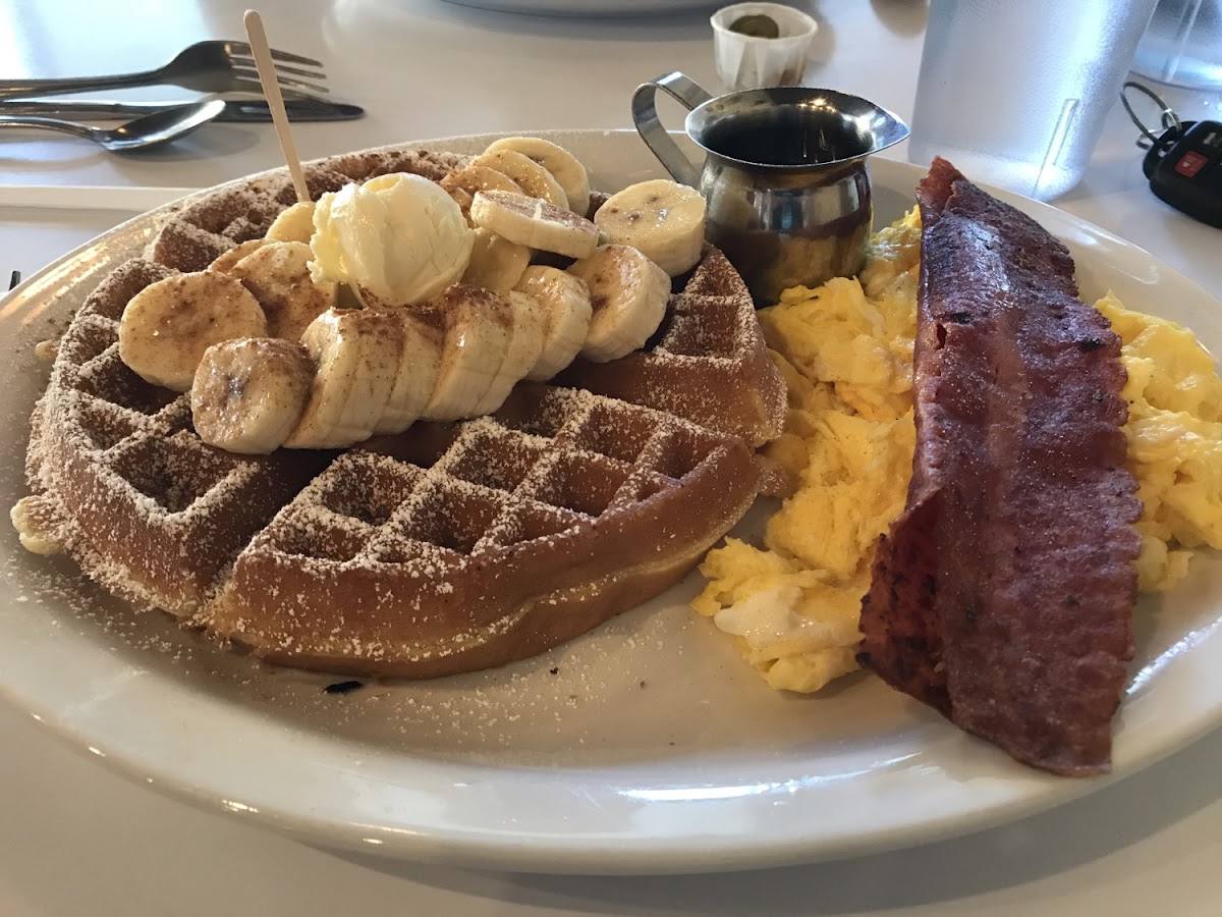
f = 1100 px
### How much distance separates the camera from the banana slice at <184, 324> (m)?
0.290

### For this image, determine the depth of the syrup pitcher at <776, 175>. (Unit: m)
0.326

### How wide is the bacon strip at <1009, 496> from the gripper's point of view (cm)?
5.3

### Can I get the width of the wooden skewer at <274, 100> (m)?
0.004

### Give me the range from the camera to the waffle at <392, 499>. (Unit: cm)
27.9

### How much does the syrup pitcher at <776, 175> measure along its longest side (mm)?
85

